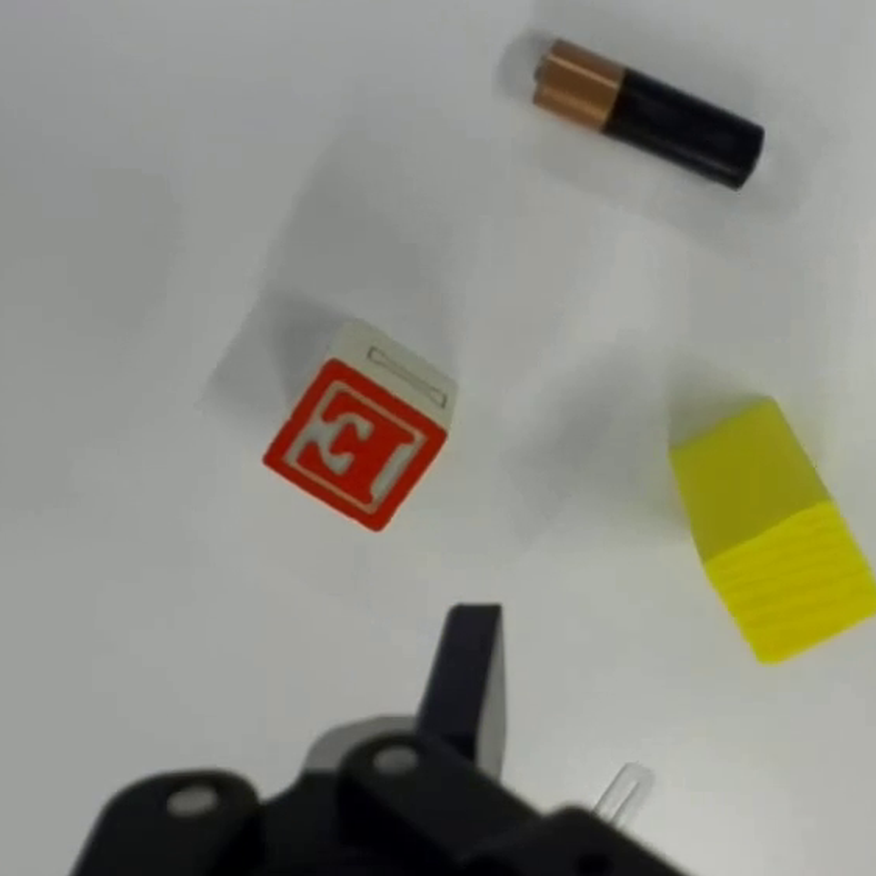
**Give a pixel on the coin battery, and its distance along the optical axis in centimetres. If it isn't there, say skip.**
skip

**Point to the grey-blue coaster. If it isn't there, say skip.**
skip

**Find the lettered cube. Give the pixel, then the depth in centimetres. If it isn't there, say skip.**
357,441, 23.2cm

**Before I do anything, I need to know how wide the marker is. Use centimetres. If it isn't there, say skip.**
skip

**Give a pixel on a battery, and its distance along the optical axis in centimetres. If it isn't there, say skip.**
660,114, 22.6cm

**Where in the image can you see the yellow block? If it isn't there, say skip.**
781,543

